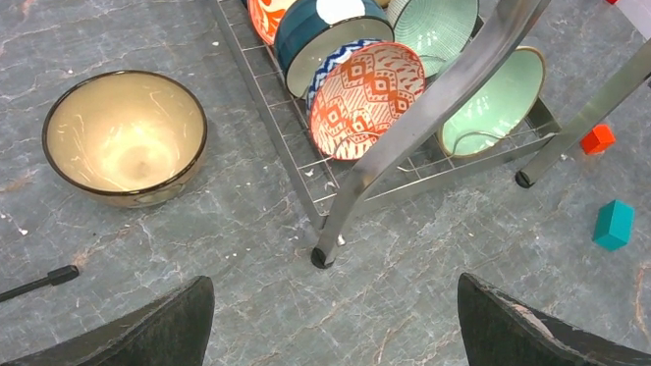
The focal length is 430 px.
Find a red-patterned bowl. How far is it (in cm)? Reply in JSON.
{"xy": [371, 88], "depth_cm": 42.2}
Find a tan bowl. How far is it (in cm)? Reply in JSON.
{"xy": [123, 136], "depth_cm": 40.3}
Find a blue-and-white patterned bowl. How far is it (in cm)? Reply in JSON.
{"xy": [328, 20], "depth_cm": 34.5}
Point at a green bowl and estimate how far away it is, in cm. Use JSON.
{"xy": [490, 115], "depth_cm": 44.3}
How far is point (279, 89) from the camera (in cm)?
48.6
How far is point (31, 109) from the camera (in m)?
0.42
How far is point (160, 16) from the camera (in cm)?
50.1
